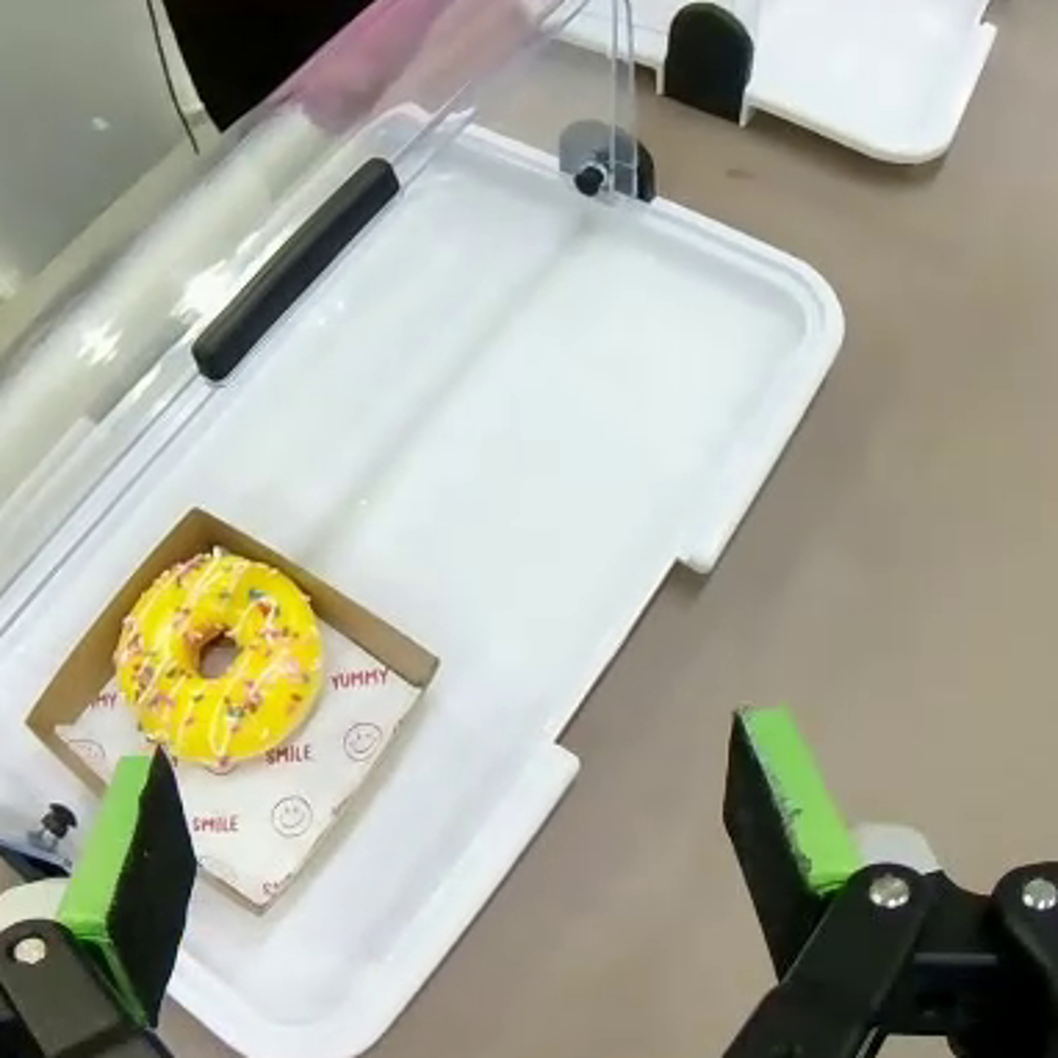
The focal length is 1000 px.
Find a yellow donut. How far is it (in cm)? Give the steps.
Location: (220, 724)
Endpoints: (131, 700), (312, 616)
Span in the image = √((312 - 131)² + (700 - 616)²) = 200 px
Physical span ≈ 8.8 cm
Distance = focal length · physical span / span in the image = 1000 · 8.8 / 200 = 44.0 cm
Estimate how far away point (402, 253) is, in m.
0.556
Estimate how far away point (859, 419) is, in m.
0.476
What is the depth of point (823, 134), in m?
0.542
